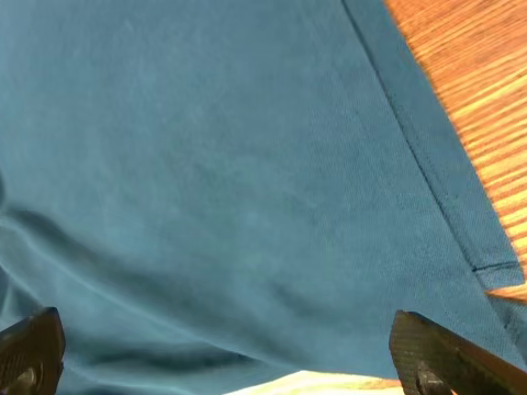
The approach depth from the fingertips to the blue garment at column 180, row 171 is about 0.174m.
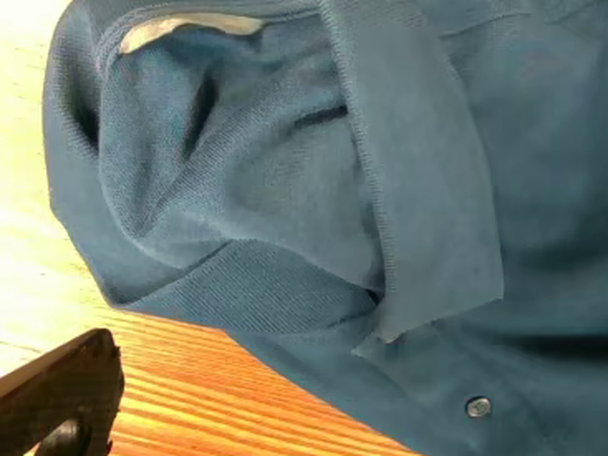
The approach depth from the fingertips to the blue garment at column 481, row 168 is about 0.127m.
